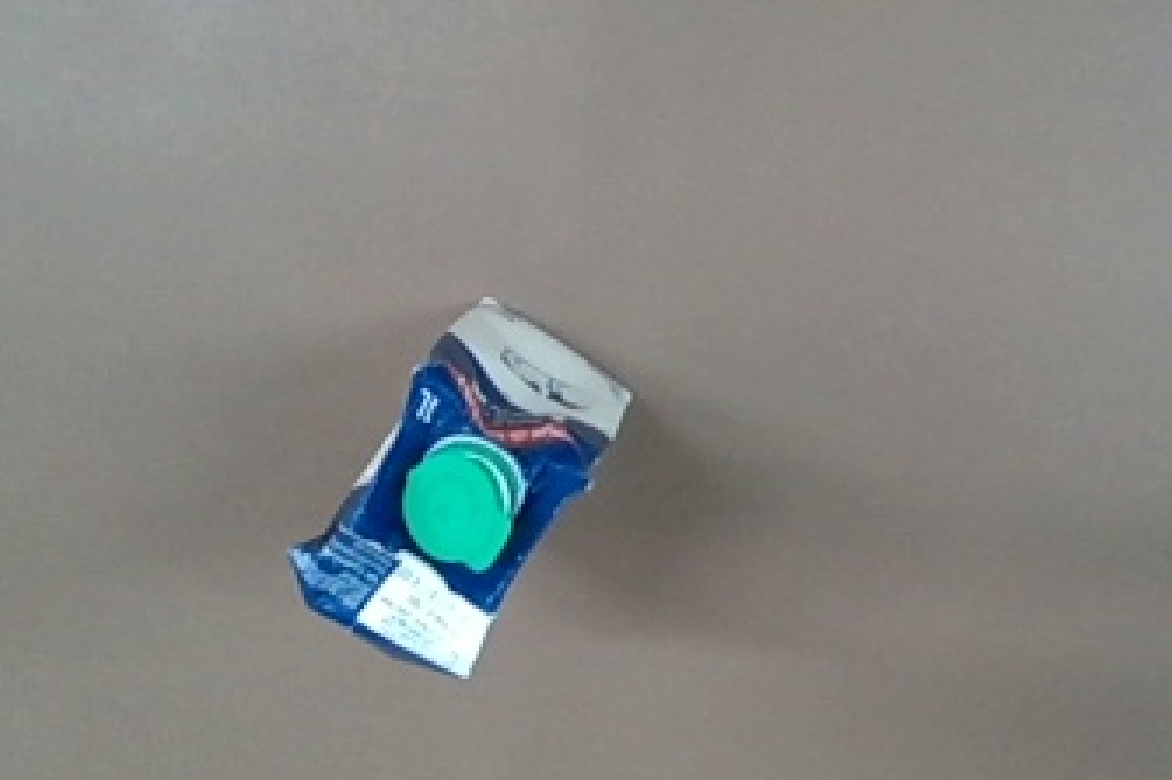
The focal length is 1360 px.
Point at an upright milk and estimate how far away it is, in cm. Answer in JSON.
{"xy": [456, 491], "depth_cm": 37.5}
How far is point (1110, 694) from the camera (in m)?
0.58
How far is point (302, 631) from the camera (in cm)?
58.6
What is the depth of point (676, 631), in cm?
58.2
